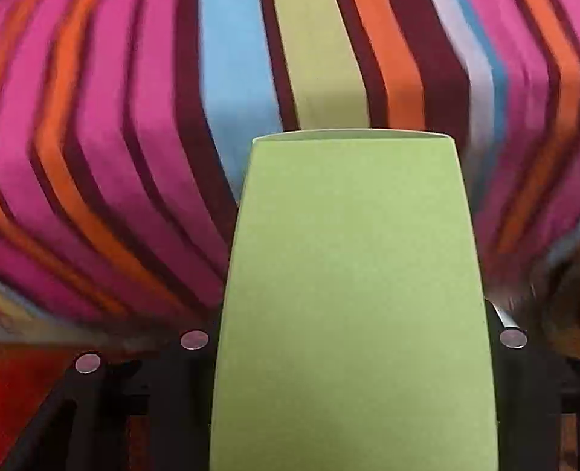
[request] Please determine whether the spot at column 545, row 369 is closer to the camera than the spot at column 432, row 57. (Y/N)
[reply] Y
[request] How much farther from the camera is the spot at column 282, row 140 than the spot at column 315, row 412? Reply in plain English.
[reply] The spot at column 282, row 140 is farther by 0.031 metres.
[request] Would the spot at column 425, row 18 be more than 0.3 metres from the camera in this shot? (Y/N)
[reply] N
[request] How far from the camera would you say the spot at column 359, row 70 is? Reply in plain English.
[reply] Its depth is about 0.146 metres.
